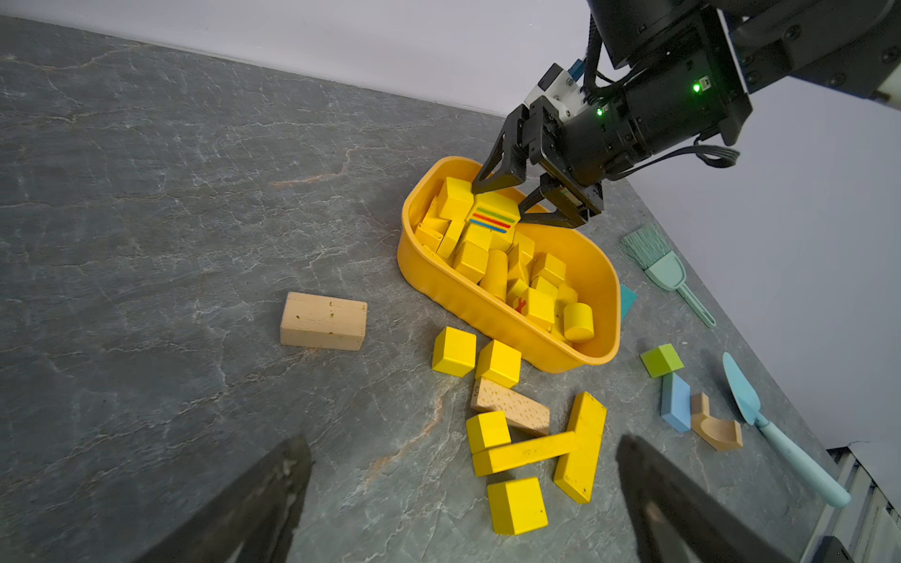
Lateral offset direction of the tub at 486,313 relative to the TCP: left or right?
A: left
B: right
B

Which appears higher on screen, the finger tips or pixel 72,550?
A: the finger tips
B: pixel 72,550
A

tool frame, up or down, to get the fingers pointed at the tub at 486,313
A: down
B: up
A

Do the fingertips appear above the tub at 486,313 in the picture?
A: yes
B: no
B

